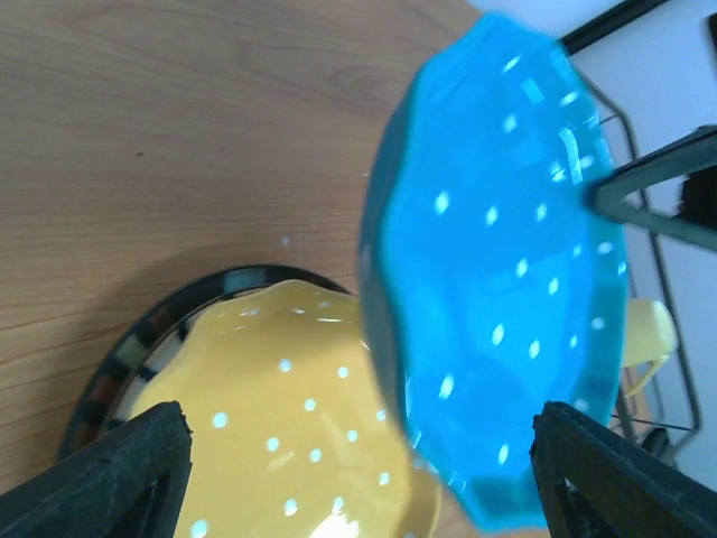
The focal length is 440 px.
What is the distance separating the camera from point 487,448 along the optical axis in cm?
16.6

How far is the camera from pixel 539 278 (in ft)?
0.684

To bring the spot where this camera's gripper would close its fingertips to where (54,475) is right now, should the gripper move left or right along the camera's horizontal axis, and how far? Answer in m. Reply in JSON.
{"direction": "left", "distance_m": 0.045}

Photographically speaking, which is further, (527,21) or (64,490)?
(527,21)

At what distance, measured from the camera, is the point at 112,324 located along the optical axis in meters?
0.217

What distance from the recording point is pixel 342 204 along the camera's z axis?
1.156ft

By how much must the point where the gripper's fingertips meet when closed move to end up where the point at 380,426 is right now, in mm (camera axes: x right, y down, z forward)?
(15, 64, 182)

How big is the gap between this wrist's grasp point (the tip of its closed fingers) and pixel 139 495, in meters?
0.044

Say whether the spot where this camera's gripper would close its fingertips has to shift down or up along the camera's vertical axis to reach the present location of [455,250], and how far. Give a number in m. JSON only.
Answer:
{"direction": "up", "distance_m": 0.042}

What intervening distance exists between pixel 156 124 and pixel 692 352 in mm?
865

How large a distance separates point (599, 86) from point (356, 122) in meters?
0.645

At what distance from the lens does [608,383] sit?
0.223 m

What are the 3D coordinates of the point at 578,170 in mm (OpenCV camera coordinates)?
(116, -52, 225)

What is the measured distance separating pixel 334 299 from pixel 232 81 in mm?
173

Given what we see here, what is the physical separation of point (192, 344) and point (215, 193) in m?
0.114

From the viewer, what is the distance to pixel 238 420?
0.705 ft

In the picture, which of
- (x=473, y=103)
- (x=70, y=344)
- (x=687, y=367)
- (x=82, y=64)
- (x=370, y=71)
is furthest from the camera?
(x=687, y=367)

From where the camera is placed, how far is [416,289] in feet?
0.471

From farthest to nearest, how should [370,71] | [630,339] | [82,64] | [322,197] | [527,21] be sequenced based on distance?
[527,21] > [630,339] > [370,71] > [322,197] > [82,64]

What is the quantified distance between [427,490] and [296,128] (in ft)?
0.897

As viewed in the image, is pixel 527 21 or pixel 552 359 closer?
pixel 552 359

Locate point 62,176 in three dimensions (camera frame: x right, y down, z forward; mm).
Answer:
(-147, -47, 217)

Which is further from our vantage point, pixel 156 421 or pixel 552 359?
pixel 552 359

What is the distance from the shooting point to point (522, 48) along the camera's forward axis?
173 millimetres

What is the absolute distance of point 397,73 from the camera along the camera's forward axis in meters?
0.456

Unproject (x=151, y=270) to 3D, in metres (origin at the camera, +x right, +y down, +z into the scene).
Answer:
(-0.110, 0.000, 0.237)

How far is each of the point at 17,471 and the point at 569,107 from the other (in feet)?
0.957
